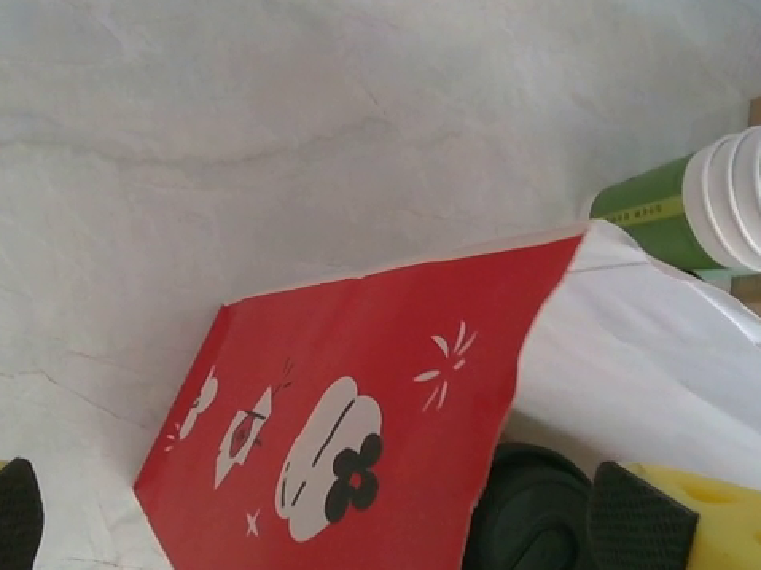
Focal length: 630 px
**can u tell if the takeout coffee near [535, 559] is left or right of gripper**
Right for the takeout coffee near [535, 559].

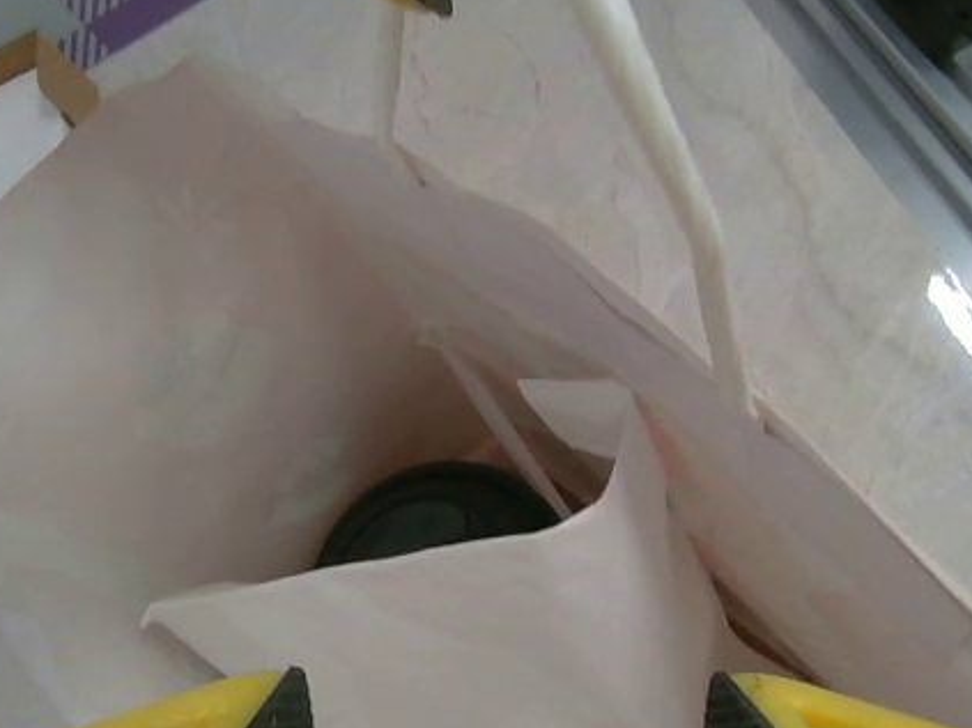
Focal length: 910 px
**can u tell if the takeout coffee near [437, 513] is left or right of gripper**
Left for the takeout coffee near [437, 513].

